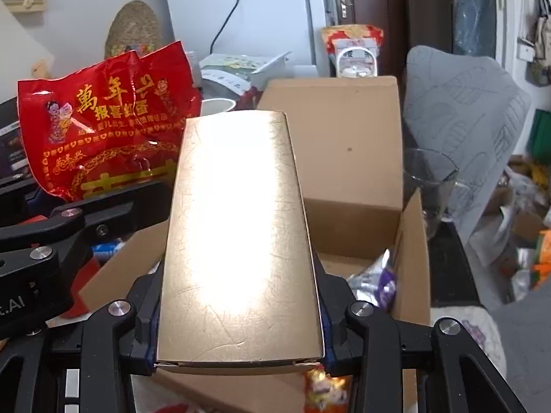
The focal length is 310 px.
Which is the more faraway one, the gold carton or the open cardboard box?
Farther: the open cardboard box
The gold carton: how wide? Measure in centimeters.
About 4.3 cm.
